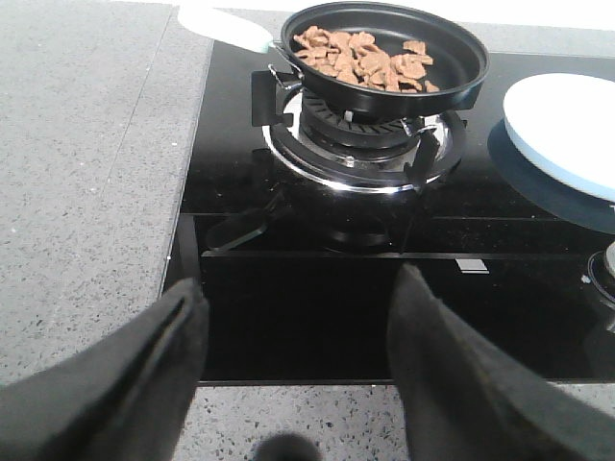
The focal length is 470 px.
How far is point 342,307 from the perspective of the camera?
0.298 m

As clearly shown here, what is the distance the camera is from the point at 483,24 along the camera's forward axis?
25.71 inches

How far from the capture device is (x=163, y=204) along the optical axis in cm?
35.7

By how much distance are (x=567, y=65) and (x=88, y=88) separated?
0.542 metres

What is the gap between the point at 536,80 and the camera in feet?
1.578

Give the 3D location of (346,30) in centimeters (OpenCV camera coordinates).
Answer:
(3.5, -16.4, 43.3)

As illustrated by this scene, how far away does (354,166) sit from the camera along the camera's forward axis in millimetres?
381

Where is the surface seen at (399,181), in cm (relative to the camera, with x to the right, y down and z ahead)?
(7.2, -2.2, 37.2)

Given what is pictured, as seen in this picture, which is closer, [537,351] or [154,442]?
[154,442]

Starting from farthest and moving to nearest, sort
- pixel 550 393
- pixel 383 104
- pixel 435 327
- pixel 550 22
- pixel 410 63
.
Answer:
pixel 550 22 → pixel 410 63 → pixel 383 104 → pixel 435 327 → pixel 550 393

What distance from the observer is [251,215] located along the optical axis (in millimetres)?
351

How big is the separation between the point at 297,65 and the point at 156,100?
17.8 centimetres

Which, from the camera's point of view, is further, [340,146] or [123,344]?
[340,146]

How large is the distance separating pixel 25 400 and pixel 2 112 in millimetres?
445

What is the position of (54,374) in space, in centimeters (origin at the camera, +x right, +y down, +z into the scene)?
(-3.8, 2.4, 7.1)

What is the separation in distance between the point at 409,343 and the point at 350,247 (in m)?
0.230

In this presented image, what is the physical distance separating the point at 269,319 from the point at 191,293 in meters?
0.193

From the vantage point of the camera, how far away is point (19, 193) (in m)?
0.355

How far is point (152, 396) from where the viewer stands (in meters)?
0.081

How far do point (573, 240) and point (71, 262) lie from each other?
0.357 m

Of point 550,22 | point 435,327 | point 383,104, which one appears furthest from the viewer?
point 550,22

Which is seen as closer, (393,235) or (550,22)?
(393,235)

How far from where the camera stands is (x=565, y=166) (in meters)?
0.384
